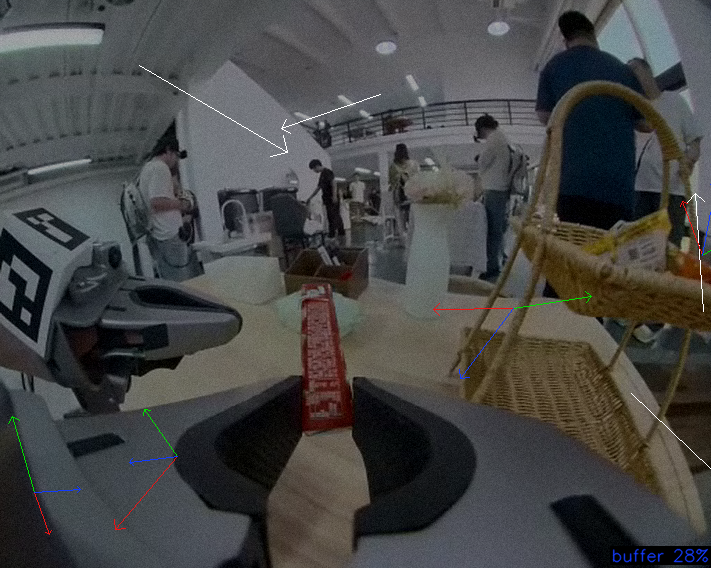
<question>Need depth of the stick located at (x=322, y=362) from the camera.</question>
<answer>0.118 metres</answer>
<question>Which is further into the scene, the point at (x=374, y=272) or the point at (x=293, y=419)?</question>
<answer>the point at (x=374, y=272)</answer>
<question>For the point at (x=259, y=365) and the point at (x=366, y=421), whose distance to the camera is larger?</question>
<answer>the point at (x=259, y=365)</answer>
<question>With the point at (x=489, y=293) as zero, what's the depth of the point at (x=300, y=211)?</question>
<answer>1.044 metres</answer>
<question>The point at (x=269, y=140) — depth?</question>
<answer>2.748 metres</answer>
